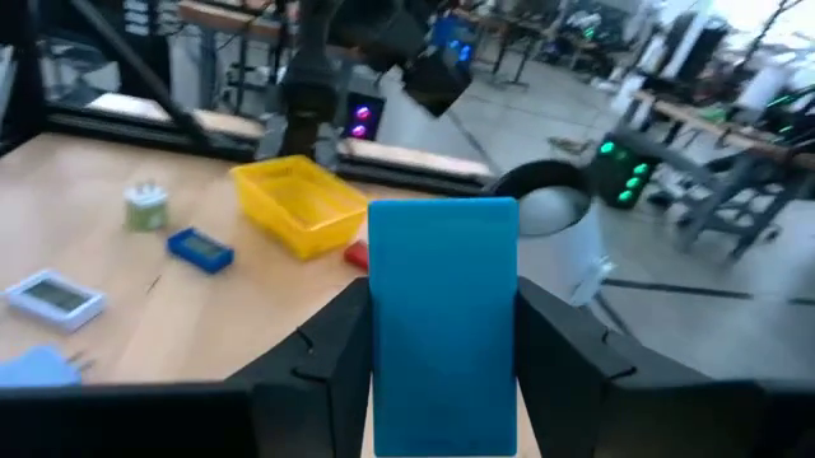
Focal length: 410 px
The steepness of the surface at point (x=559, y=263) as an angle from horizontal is 74°.
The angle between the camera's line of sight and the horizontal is 32°.
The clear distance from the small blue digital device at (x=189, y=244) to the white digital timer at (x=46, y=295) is 90 mm.
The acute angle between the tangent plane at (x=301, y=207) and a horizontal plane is 19°.
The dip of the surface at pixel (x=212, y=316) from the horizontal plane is 0°.
